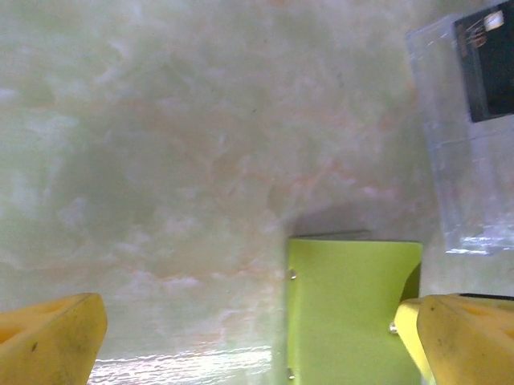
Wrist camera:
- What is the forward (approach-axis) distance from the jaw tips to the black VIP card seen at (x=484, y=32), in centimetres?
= 21.6
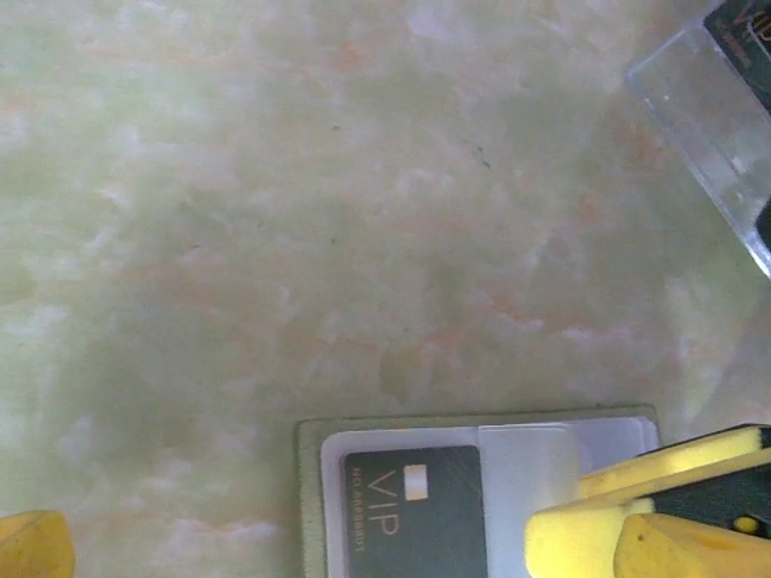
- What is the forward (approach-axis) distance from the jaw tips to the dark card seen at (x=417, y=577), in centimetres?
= 5.6
